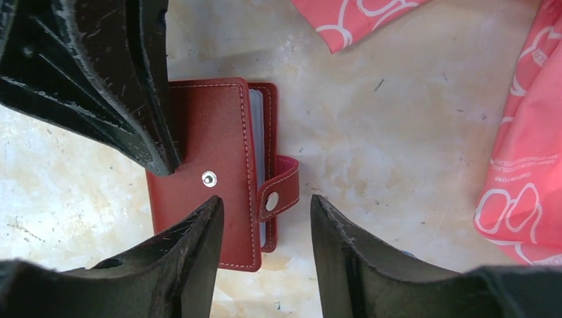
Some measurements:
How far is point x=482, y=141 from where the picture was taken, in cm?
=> 17.0 centimetres.
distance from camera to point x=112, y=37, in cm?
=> 9.1 centimetres.
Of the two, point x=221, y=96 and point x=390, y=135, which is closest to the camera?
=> Point x=221, y=96.
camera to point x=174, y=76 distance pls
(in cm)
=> 18.5 centimetres.
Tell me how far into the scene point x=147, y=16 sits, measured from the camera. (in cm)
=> 10.2 centimetres.
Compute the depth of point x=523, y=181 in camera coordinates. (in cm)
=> 15.2 centimetres.
